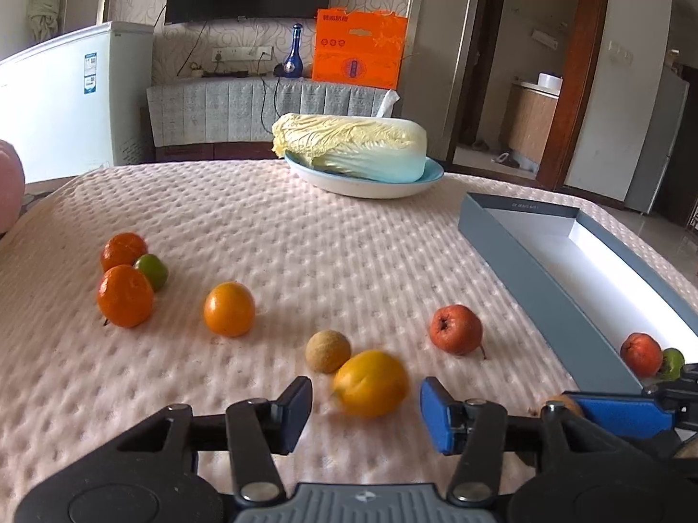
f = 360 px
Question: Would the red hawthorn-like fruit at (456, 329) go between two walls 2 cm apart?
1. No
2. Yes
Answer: 1

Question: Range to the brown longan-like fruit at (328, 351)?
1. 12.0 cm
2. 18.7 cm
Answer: 2

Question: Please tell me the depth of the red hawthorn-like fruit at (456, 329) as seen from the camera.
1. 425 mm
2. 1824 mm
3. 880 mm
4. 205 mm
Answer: 4

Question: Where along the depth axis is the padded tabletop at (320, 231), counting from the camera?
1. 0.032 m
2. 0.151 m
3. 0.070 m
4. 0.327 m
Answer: 4

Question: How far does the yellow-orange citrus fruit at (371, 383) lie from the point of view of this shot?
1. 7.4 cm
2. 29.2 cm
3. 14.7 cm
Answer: 3

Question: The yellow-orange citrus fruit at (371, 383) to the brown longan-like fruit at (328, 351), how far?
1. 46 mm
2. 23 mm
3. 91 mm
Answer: 1

